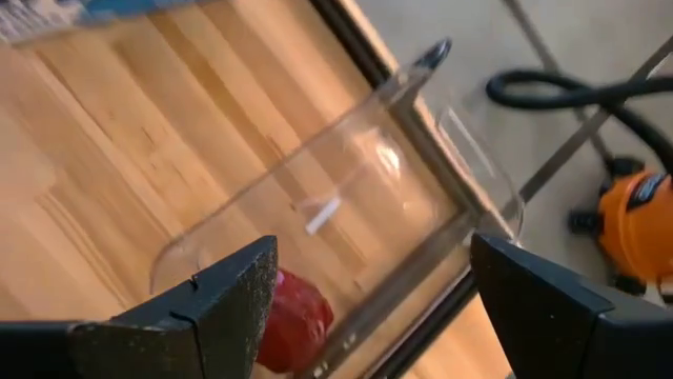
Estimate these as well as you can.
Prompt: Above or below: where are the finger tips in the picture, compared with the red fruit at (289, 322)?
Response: above

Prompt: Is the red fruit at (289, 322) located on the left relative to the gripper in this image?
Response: yes

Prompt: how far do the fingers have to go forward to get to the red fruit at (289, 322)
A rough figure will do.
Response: 4 inches

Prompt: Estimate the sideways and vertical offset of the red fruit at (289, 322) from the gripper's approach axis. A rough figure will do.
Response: 2 inches left and 5 inches down

